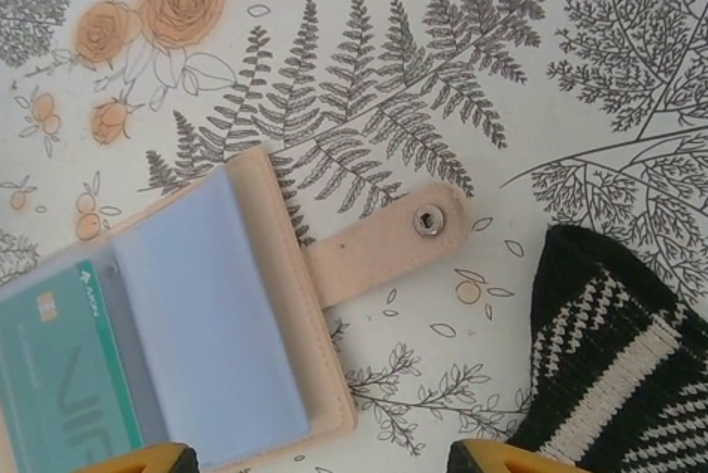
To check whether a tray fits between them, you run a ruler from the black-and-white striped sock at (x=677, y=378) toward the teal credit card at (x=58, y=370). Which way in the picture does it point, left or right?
left
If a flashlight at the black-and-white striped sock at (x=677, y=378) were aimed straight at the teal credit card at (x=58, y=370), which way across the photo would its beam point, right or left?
left
